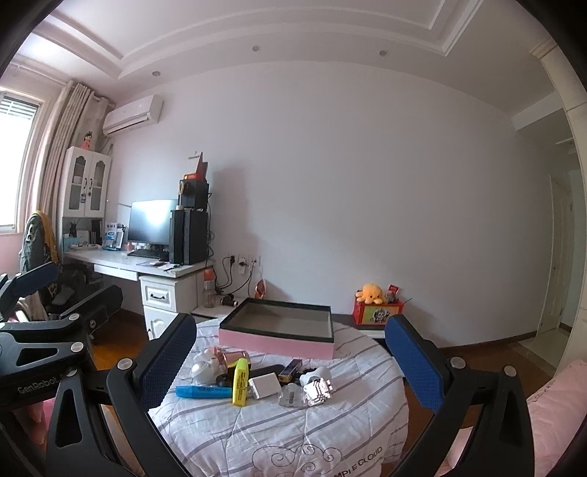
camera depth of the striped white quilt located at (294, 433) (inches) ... 9.9
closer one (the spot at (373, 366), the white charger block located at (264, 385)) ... white charger block located at (264, 385)
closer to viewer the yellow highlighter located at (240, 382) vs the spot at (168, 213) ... yellow highlighter located at (240, 382)
